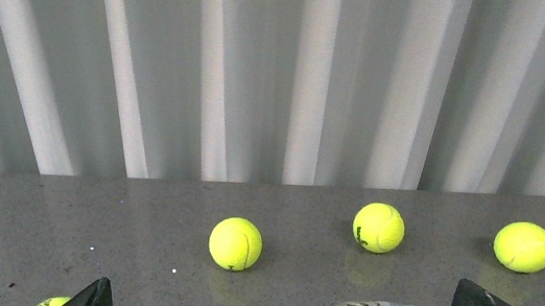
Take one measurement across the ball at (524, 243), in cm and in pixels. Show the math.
True size ≈ 6.6 cm
Opposite edges: (524, 221), (524, 272)
Apparent size = 272 − 221 = 51 px
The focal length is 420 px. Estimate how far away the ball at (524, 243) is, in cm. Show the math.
Distance = focal length × true size / apparent size = 420 × 6.6 / 51 = 54.4 cm
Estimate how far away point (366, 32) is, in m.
0.63
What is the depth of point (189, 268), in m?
0.54
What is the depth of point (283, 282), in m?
0.53
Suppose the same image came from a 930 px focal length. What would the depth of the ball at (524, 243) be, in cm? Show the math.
Distance = focal length × true size / apparent size = 930 × 6.6 / 51 = 120.4 cm
